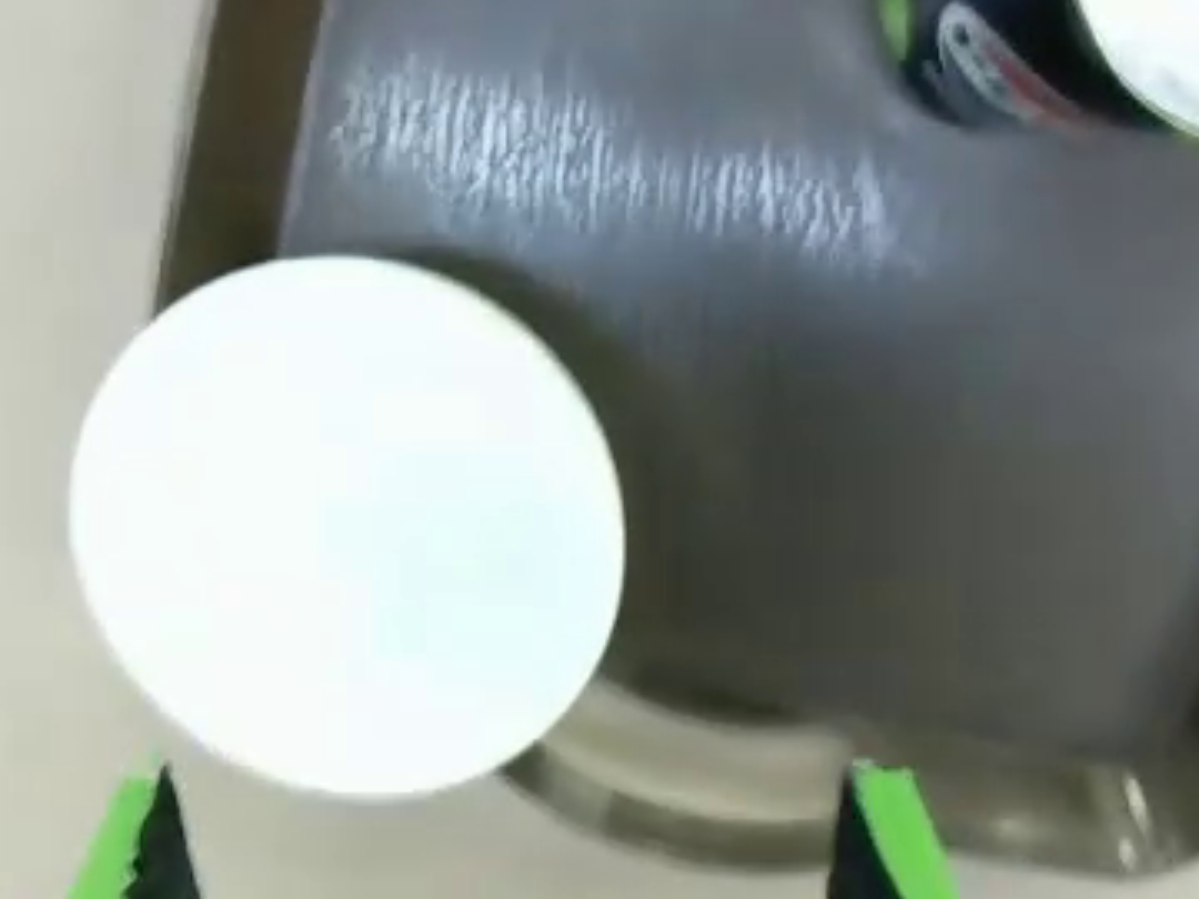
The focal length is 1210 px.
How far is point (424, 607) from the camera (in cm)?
23.9
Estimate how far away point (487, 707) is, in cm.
24.1
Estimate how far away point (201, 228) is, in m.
0.255
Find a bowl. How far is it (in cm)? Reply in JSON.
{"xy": [344, 524], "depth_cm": 23.6}
